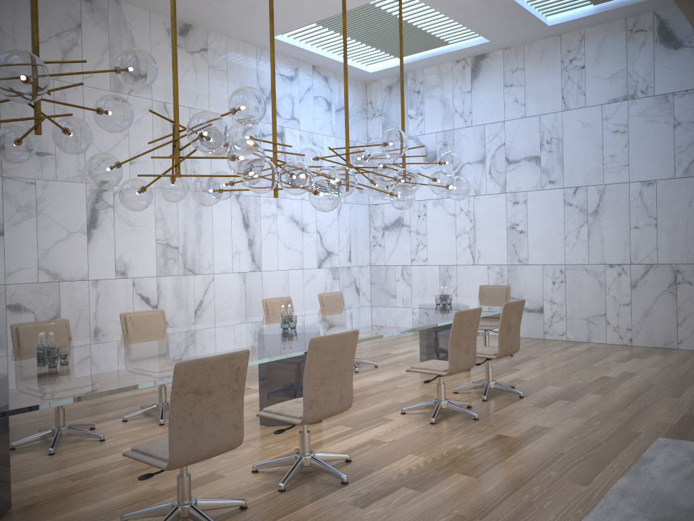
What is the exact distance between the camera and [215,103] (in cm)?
935

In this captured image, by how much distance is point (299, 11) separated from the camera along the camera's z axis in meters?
8.61

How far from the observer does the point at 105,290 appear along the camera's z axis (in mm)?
7922

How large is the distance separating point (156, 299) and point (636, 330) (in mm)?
7155

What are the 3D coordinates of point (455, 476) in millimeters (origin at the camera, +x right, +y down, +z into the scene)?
(729, 1455, 4052)

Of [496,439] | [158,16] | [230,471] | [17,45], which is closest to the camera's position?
[230,471]

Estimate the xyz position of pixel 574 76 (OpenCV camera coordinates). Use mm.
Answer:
(3657, -2959, 9666)

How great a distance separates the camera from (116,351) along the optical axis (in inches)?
175

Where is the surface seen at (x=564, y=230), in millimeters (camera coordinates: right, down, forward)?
(3561, -493, 9824)

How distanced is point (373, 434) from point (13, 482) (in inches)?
105

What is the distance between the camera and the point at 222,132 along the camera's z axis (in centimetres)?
409

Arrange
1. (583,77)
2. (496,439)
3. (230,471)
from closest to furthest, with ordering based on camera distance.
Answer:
(230,471)
(496,439)
(583,77)

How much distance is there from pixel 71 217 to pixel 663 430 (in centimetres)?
690

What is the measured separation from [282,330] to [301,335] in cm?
44

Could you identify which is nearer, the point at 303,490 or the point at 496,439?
the point at 303,490

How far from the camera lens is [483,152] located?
10.7 meters

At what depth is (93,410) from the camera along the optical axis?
6.06 metres

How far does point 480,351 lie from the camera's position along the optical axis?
20.6 feet

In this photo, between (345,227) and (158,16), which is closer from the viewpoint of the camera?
(158,16)

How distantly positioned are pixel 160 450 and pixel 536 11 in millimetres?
8391

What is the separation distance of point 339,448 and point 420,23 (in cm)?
717

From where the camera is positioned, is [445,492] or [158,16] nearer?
[445,492]

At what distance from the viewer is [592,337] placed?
9587mm
